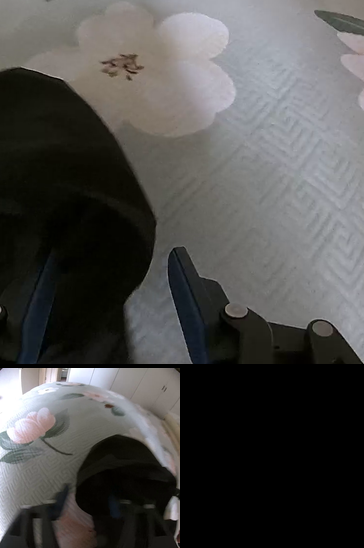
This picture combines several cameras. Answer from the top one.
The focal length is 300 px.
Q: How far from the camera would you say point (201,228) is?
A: 0.184 meters.
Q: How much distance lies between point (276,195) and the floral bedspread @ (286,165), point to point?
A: 0.025 meters.
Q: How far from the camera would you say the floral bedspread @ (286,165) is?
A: 0.202 meters.
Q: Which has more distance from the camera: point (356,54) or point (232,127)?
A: Point (356,54).
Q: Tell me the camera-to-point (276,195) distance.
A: 0.193 meters.
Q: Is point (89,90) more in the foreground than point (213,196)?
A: No.
